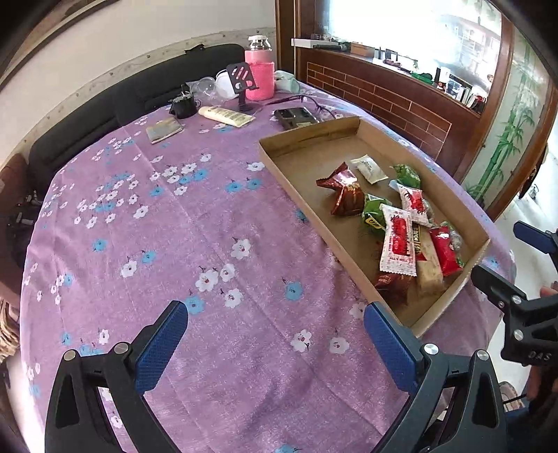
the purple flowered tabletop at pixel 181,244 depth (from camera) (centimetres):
24.2
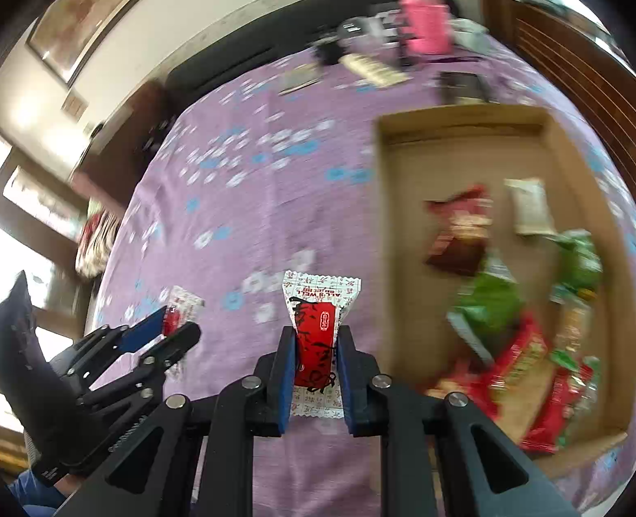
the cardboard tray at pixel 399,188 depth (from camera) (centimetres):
21.4
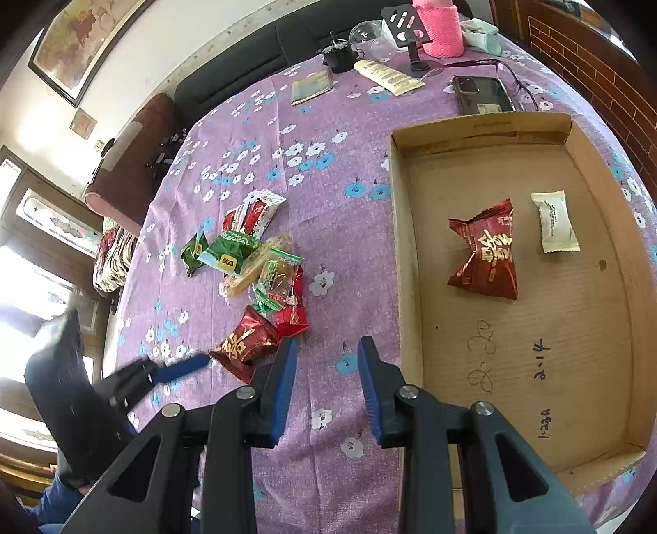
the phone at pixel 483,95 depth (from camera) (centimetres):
21.0
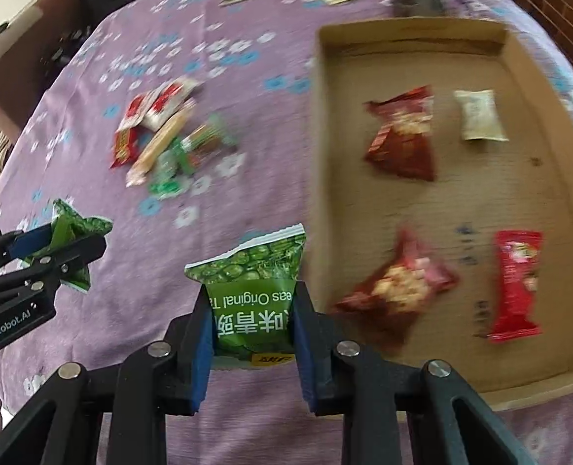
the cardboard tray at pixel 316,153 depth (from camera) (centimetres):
18.5
